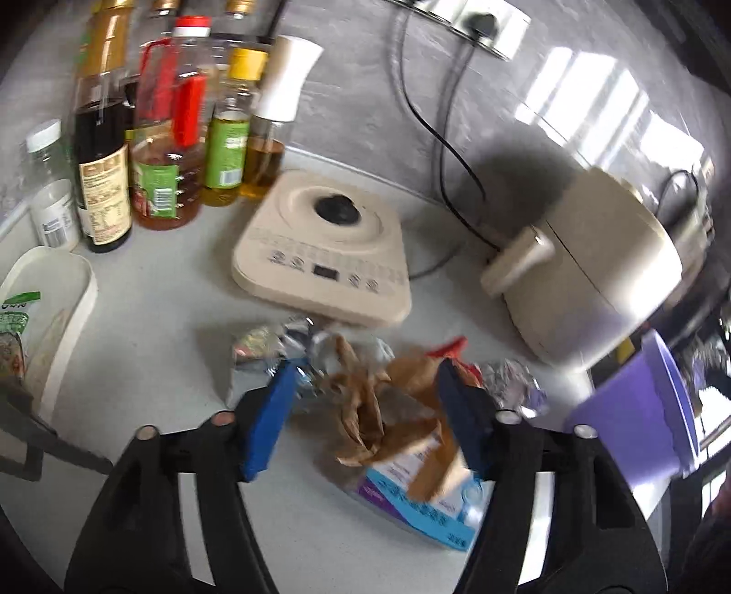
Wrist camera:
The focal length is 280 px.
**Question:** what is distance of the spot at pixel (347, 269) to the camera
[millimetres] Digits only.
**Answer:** 260

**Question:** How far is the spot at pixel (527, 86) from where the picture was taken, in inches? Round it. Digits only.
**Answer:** 10

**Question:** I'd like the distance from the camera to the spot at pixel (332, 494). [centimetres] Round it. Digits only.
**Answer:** 15

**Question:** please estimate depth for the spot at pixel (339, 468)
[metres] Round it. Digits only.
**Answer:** 0.17

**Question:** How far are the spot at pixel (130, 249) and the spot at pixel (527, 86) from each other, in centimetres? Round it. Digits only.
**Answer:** 52

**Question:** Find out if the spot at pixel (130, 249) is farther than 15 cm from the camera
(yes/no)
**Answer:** yes

